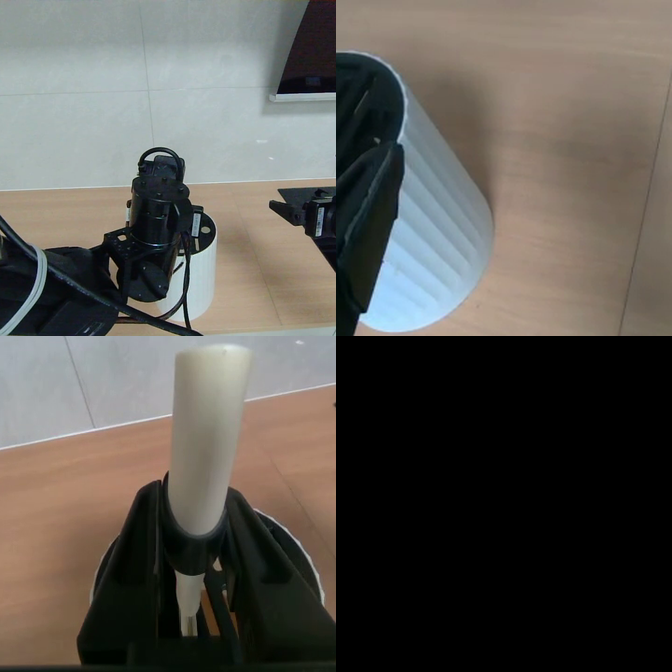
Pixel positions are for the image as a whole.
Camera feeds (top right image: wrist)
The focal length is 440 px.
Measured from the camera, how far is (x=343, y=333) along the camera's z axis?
8.8cm

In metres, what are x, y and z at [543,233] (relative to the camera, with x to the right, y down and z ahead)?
(0.038, 0.063, 0.419)

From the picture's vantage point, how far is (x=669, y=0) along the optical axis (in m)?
0.55

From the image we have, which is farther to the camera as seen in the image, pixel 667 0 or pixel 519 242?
pixel 667 0

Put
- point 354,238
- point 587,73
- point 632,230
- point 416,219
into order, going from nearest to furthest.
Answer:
point 354,238
point 416,219
point 632,230
point 587,73

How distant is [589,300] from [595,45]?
0.31 metres

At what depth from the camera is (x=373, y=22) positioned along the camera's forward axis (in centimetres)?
66.9

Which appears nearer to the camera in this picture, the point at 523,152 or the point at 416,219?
the point at 416,219

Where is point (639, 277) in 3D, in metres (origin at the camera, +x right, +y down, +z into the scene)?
(0.118, 0.095, 0.375)

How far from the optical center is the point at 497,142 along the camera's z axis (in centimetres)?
49.0

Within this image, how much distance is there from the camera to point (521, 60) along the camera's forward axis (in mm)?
548

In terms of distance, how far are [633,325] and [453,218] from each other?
0.17 m

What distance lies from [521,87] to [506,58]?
5.5 cm

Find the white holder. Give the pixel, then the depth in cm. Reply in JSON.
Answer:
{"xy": [435, 259], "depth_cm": 33.5}

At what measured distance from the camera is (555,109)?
0.49 meters

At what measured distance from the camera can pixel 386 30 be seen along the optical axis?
0.65 m

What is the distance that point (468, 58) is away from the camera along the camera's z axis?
0.57 metres

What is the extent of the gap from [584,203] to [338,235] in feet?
1.17
